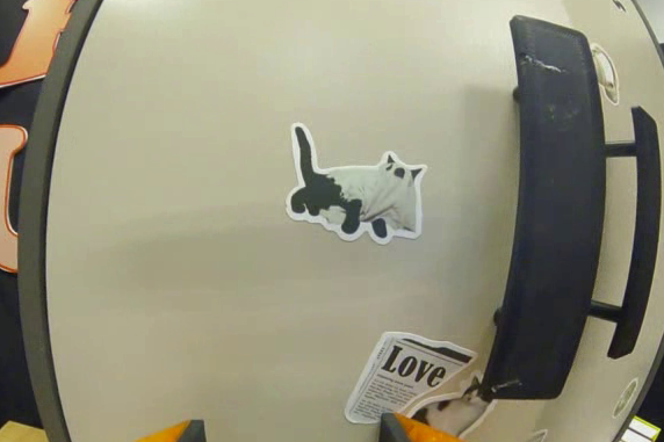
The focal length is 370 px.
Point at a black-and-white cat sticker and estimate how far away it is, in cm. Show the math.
Pixel: (358, 197)
Opposite edges: (297, 173), (420, 211)
Apparent size = sqrt((420 - 297)^2 + (211 - 173)^2) = 129 px
Real size: about 5.4 cm
Distance = focal length * real size / apparent size = 370 * 5.4 / 129 = 15.5 cm
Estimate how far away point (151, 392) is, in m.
0.170
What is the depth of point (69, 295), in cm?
16.8
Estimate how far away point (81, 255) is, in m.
0.165
